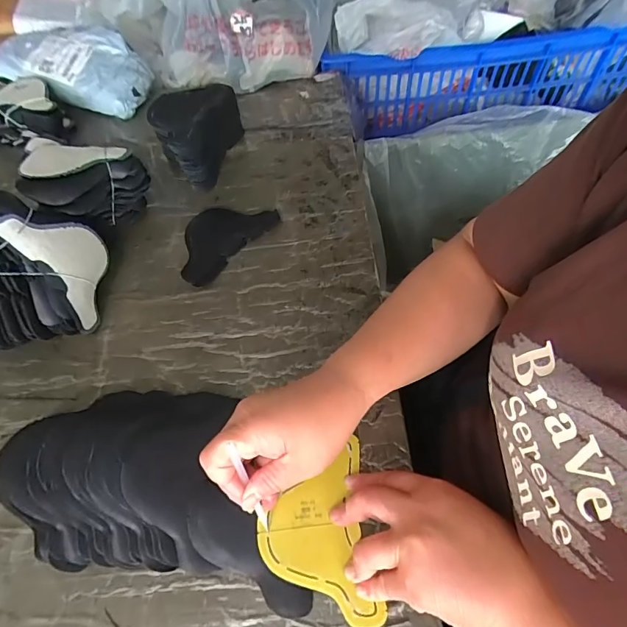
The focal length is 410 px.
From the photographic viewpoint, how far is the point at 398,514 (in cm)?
28.3

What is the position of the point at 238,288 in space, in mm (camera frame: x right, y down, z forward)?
(-86, -29, 472)

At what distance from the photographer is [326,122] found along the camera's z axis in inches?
24.51

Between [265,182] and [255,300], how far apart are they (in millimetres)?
198

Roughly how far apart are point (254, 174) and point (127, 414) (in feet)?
1.20

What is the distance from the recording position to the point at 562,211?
28.1 centimetres

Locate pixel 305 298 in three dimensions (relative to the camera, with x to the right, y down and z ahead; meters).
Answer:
(-0.009, -0.017, 0.455)

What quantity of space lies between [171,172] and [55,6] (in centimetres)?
45.4

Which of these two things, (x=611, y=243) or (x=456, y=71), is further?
(x=456, y=71)

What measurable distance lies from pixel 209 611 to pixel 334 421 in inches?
7.07

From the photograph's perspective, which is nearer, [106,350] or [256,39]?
[106,350]

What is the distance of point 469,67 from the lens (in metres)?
0.70

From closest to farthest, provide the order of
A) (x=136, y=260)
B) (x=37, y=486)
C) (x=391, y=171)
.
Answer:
(x=37, y=486), (x=136, y=260), (x=391, y=171)

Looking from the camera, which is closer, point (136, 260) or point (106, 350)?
point (106, 350)

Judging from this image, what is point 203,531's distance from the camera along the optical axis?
0.33 m

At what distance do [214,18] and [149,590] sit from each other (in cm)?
68.0

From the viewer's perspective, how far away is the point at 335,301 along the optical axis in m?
0.45

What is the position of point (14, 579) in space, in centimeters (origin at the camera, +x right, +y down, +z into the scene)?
(-24.4, 21.7, 33.6)

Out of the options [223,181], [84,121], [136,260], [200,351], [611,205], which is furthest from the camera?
[84,121]

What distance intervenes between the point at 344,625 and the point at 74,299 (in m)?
0.39

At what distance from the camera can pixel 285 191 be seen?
1.799ft

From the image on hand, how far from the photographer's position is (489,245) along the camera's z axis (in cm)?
34.8

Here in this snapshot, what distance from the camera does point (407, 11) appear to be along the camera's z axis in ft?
1.99
